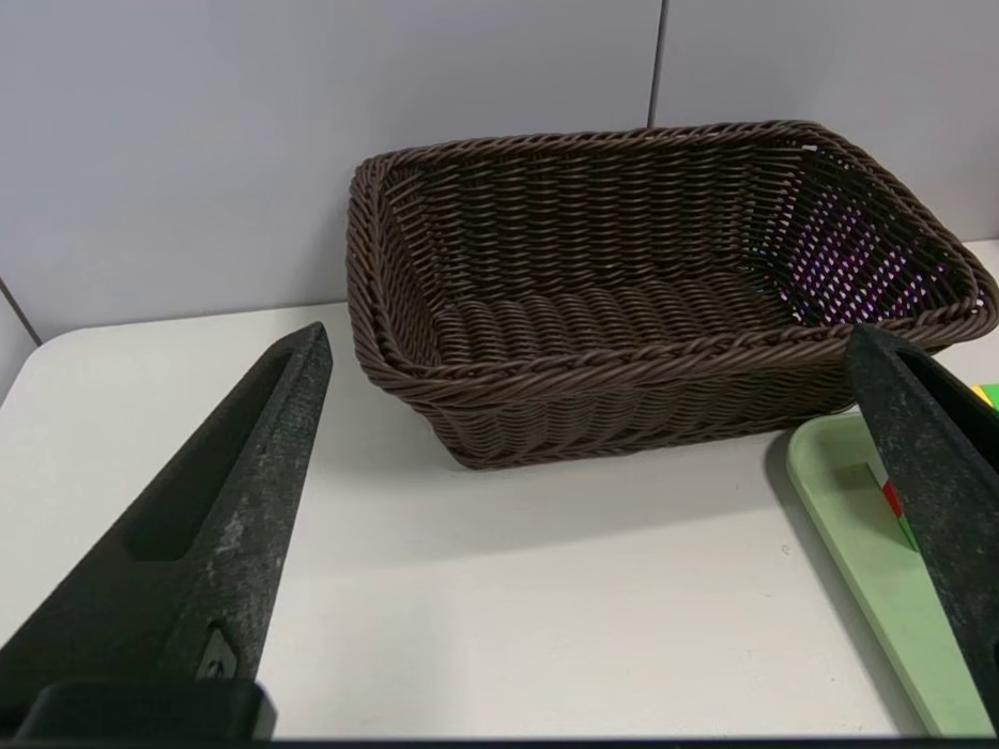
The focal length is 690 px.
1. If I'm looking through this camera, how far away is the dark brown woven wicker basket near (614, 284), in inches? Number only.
18.3
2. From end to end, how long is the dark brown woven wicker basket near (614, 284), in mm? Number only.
297
